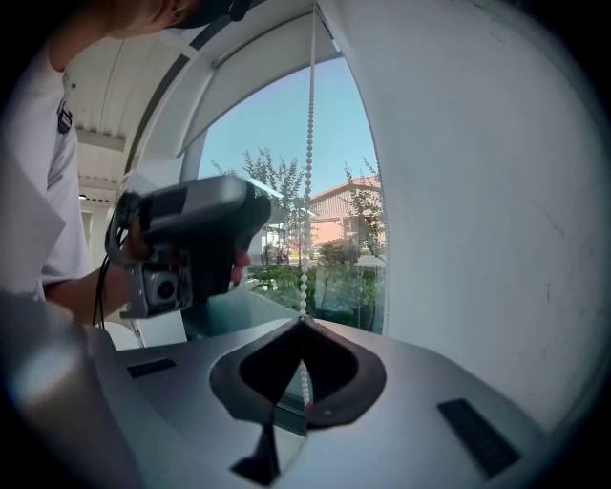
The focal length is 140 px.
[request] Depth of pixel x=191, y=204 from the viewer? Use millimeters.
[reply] 74
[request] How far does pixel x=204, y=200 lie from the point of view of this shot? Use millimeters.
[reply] 74
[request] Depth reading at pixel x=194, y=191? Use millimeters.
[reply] 74
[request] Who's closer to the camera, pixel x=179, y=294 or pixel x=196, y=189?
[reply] pixel x=196, y=189
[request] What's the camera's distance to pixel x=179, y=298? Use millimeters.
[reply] 113
